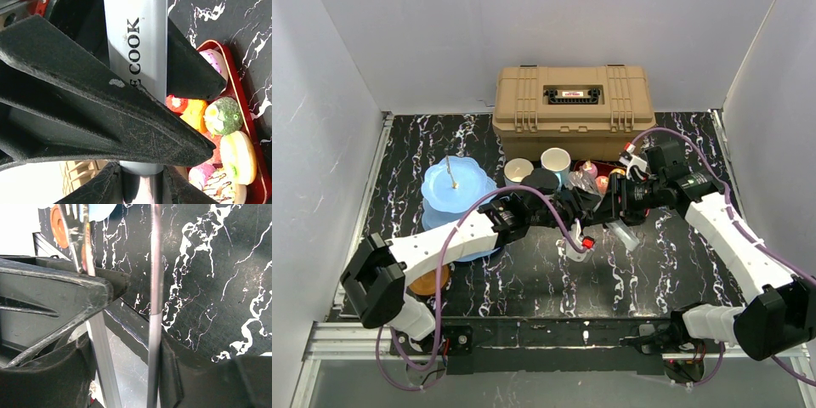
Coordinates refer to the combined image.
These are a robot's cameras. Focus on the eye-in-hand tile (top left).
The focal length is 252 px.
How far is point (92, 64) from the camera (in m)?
0.080
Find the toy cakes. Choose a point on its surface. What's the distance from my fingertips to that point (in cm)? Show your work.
Where the fingertips would meet: at (142, 161), depth ~ 14.9 cm
Toy cakes: at (223, 115), depth ~ 33.8 cm
Forward = object depth - fingertip depth = 33.8 - 14.9 = 18.9 cm
Right of the fingertips ~ 10.6 cm
Down from the fingertips ~ -4.0 cm
Total distance = sqrt(forward**2 + right**2 + down**2) = sqrt(18.9**2 + 10.6**2 + (-4.0)**2) = 22.0 cm
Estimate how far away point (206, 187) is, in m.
0.384
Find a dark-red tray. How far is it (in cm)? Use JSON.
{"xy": [260, 190], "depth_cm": 33.0}
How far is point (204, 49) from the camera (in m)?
0.372
